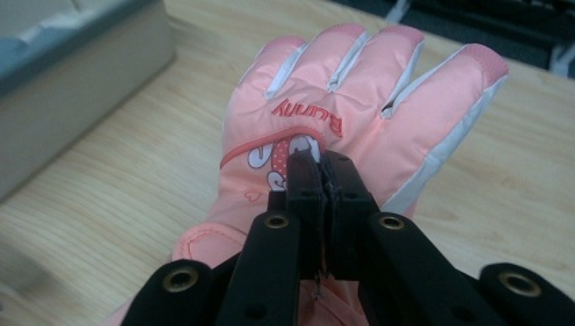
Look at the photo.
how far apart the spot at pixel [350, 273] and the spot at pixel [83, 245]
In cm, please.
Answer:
Estimated: 22 centimetres.
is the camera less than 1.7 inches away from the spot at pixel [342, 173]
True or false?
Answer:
false
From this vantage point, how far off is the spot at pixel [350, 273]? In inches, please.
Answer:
It's roughly 3 inches from the lens.
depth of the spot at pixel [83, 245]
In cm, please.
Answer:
That's 22 centimetres.
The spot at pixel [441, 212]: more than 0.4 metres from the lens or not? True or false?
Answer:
false
